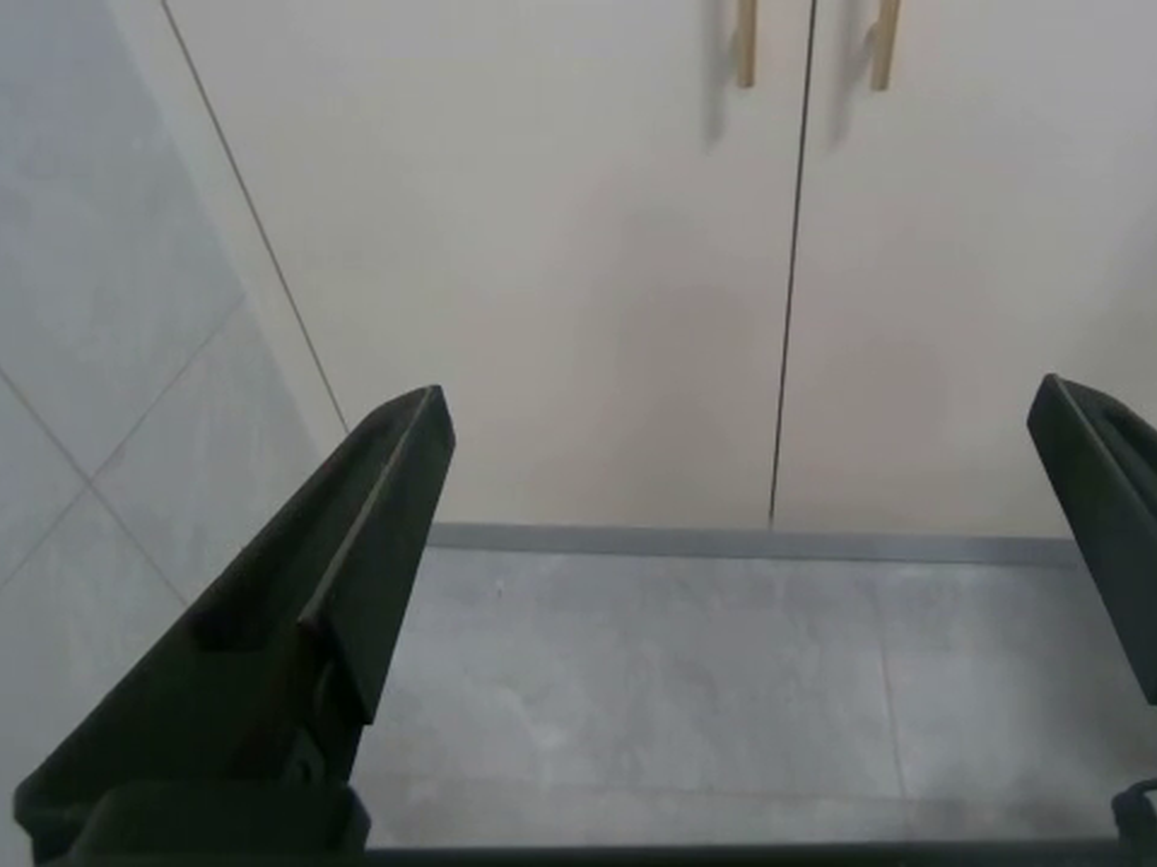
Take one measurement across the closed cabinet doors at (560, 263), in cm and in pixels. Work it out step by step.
Physical span ≈ 38.3 cm
Edges: (278, 263), (787, 263)
Apparent span = 787 − 278 = 509 px
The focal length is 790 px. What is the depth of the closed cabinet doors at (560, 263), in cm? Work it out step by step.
Distance from the camera = focal length × physical span / apparent span = 790 × 38.3 / 509 = 59.4 cm
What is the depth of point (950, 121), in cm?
49.6
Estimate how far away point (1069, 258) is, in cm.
56.0
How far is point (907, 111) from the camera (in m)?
0.493
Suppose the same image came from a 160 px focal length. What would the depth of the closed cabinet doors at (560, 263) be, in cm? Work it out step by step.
Distance from the camera = focal length × physical span / apparent span = 160 × 38.3 / 509 = 12.0 cm
